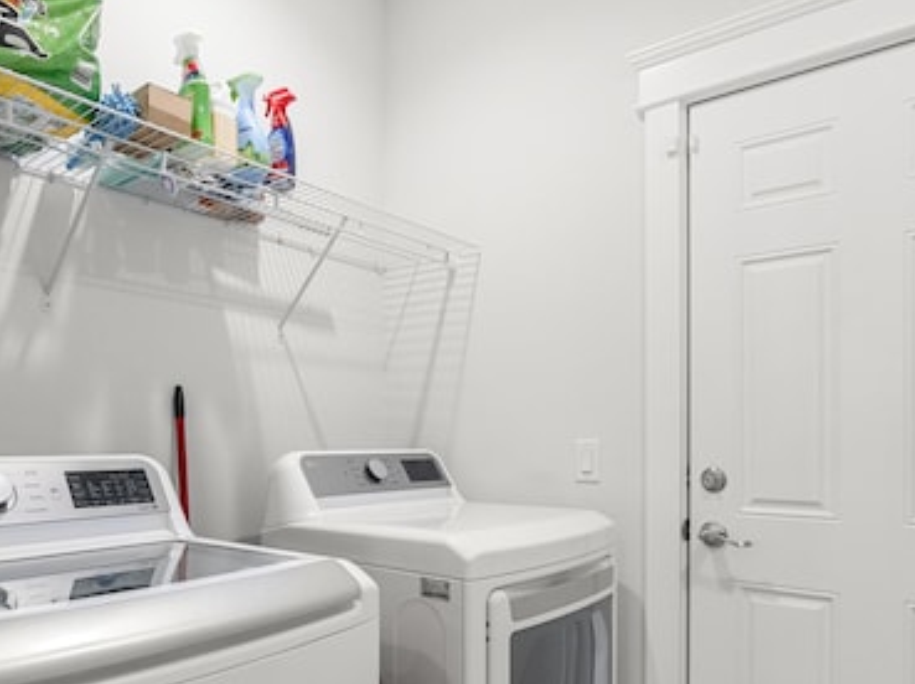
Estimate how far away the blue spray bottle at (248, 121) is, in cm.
178.8
